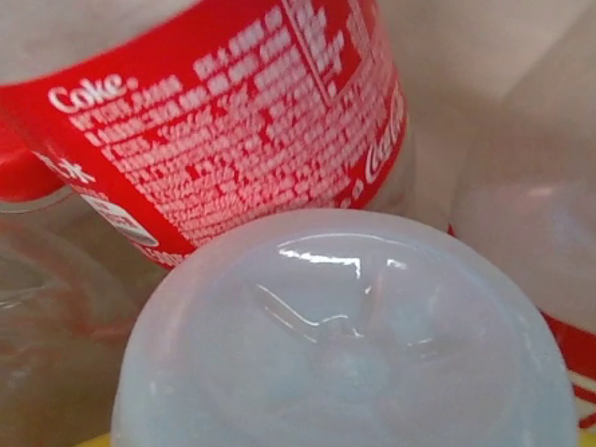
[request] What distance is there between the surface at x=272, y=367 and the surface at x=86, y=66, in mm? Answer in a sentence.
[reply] Measured point to point, the surface at x=272, y=367 and the surface at x=86, y=66 are 42 mm apart.
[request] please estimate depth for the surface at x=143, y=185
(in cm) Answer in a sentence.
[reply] The camera is separated from the surface at x=143, y=185 by 7.6 cm.
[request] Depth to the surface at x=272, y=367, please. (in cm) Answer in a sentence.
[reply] The surface at x=272, y=367 is at a depth of 6.2 cm.
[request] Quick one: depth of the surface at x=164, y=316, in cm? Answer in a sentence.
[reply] The surface at x=164, y=316 appears at a camera distance of 6.6 cm.
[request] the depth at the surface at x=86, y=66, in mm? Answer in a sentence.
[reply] The camera is separated from the surface at x=86, y=66 by 63 mm.
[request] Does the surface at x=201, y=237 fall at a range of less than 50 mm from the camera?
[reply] No
